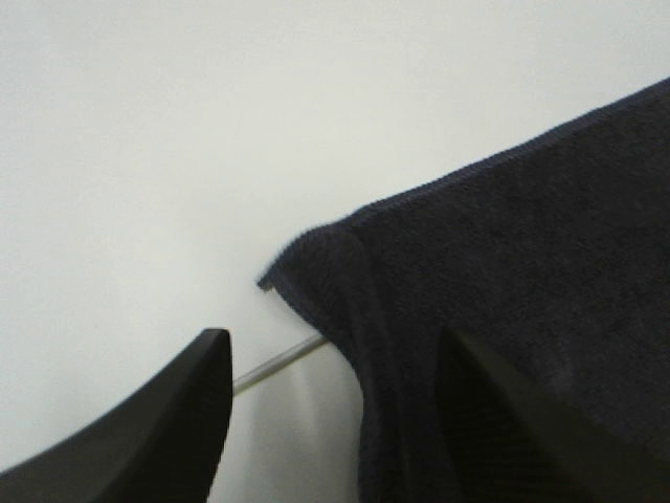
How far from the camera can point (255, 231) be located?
0.199 m

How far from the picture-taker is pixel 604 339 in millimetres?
154

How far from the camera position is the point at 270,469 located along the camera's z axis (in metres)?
0.146

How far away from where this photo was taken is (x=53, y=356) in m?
0.181

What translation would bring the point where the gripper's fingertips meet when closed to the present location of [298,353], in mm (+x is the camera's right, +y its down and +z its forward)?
(-11, 8, 45)

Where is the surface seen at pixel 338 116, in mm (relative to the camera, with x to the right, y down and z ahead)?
(3, -51, 234)

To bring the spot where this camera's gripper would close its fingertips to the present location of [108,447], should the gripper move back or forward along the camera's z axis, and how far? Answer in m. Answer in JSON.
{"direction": "back", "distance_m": 0.049}

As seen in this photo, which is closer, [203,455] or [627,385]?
[203,455]

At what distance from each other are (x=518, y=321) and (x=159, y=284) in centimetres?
12.6

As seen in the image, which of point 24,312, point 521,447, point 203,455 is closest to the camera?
point 521,447

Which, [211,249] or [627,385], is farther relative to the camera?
[211,249]

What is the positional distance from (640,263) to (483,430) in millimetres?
105

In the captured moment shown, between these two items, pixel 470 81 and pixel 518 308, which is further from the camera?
pixel 470 81

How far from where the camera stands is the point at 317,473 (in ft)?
0.468

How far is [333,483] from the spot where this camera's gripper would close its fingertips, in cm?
4.2

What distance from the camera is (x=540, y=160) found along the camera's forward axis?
189mm

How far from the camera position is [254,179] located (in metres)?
0.218

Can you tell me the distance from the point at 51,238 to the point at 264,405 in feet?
0.400

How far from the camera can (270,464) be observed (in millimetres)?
147

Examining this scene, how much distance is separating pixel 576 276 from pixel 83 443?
0.148 metres

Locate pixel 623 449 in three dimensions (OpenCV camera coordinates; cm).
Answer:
(4.0, 3.0, 7.2)

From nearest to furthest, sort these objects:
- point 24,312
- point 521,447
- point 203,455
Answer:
1. point 521,447
2. point 203,455
3. point 24,312

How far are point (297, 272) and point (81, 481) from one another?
119mm

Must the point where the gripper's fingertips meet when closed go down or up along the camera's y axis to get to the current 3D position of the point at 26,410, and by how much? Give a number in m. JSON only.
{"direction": "down", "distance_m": 0.028}

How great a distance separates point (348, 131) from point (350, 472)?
13.8 cm

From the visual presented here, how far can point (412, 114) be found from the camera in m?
0.226

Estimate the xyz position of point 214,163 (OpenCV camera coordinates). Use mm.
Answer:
(-52, -28, 228)
